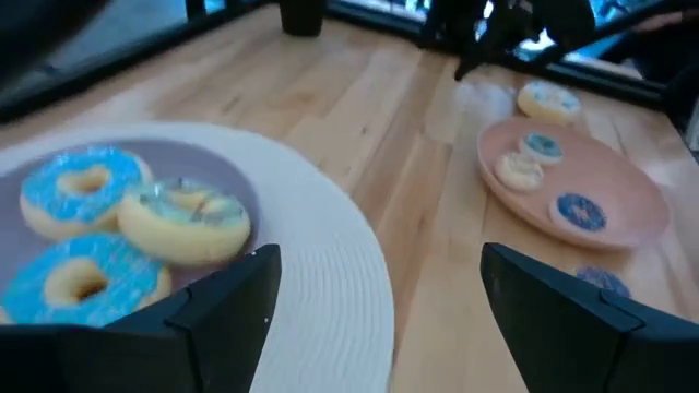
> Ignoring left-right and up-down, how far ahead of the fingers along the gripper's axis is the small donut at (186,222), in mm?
Approx. 96 mm
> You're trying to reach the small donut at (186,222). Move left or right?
Left
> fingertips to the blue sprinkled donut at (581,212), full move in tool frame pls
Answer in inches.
Right 7.9 in; down 2.6 in; forward 8.1 in
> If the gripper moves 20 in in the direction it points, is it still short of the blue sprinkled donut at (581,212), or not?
No
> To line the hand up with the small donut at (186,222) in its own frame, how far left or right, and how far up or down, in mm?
Left 109 mm; down 29 mm
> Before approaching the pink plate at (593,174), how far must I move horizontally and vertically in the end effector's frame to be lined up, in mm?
Right 262 mm; down 52 mm
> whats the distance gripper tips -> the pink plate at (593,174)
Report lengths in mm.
Approx. 393 mm
